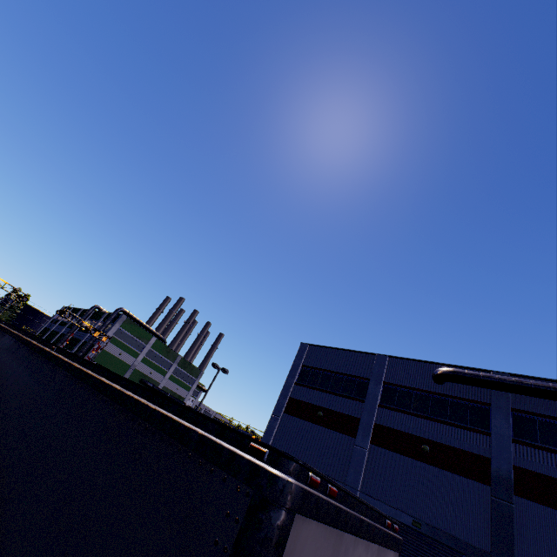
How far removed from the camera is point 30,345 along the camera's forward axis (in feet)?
17.0

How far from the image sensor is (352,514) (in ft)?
6.59

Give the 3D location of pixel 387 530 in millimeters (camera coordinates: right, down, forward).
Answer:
(1019, 2350, 2598)

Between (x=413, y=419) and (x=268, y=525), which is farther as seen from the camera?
(x=413, y=419)

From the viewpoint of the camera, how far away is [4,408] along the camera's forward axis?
387cm

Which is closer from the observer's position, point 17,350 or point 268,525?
point 268,525

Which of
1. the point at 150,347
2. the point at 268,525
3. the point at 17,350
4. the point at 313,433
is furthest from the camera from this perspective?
the point at 150,347

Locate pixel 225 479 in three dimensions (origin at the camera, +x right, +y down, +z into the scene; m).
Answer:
(-0.31, 1.18, 1.63)

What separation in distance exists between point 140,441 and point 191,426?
51cm

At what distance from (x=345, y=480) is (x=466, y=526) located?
6.90m

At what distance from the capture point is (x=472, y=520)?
15305mm

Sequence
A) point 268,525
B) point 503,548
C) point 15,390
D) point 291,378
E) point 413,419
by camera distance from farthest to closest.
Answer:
point 291,378
point 413,419
point 503,548
point 15,390
point 268,525

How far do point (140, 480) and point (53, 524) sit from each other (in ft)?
2.70

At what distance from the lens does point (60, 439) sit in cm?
272

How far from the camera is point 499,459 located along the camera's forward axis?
16219 millimetres

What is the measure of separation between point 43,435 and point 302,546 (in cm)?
295

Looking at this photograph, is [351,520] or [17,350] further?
[17,350]

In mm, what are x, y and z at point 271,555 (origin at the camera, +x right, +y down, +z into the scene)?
(-36, 1348, 1354)

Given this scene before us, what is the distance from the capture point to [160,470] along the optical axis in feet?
6.24

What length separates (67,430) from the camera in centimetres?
277

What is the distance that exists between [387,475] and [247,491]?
22.0 m

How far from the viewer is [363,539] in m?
2.14

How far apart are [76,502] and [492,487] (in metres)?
21.6
